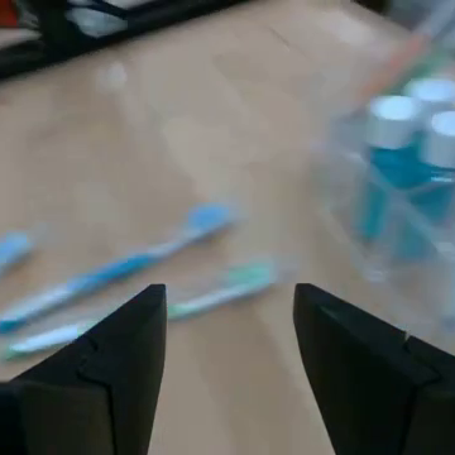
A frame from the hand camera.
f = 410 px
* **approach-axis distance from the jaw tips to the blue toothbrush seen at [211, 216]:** 18.9 centimeters
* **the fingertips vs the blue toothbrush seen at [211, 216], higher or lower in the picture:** lower
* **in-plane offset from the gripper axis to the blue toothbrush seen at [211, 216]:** right 0.4 centimeters, down 4.1 centimeters
